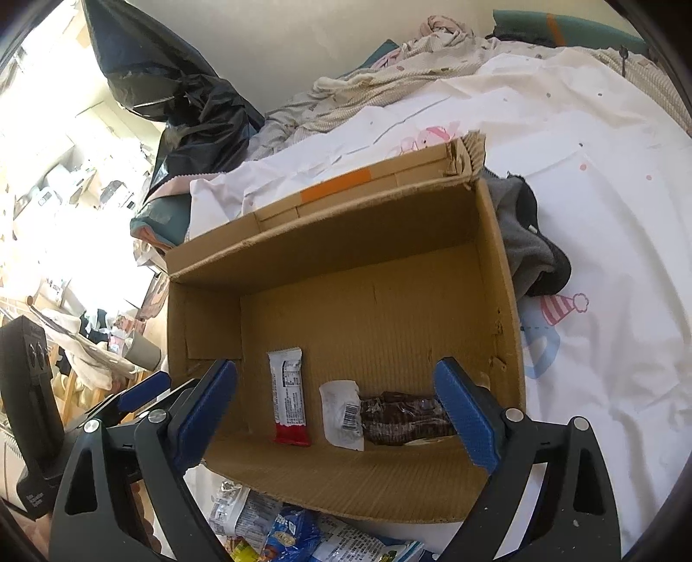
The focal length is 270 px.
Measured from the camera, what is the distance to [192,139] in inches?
25.58

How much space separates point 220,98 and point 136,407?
94.6 centimetres

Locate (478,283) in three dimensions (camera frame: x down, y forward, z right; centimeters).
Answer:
(-0.4, 19.6, 11.7)

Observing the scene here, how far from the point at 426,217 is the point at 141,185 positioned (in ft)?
10.869

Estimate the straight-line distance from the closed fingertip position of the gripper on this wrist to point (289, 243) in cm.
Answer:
9.4

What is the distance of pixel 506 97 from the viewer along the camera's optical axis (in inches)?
13.33

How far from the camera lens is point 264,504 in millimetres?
175

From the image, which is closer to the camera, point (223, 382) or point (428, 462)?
point (223, 382)

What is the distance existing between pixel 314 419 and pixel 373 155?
0.455 meters

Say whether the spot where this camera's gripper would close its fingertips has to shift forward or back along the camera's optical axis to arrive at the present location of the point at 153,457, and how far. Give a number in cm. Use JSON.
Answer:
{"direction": "back", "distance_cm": 7.9}

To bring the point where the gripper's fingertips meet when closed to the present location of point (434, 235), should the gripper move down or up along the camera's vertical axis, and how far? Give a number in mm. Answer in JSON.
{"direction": "up", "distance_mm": 75}

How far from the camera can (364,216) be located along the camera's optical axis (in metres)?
0.154

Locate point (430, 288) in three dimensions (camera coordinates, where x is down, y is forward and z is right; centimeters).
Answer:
(0.0, 21.4, 8.0)

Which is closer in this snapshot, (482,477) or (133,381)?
(482,477)

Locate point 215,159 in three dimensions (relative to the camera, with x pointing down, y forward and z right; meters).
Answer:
(-0.370, 0.648, -0.344)

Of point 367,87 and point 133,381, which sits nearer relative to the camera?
point 367,87

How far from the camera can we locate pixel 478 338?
189 millimetres

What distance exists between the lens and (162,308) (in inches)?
73.31

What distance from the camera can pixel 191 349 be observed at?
0.242 m

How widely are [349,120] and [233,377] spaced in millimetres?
762

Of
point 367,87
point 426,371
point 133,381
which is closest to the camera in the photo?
point 426,371

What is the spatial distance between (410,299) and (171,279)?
22.9 centimetres

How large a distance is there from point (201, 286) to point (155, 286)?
8.524 feet

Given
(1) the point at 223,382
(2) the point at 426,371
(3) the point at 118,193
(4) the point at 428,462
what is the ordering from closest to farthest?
(1) the point at 223,382
(4) the point at 428,462
(2) the point at 426,371
(3) the point at 118,193

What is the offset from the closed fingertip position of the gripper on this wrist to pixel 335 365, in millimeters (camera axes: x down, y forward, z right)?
(35, 112, -1)

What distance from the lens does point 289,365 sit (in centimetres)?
25.5

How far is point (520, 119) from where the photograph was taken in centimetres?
29.9
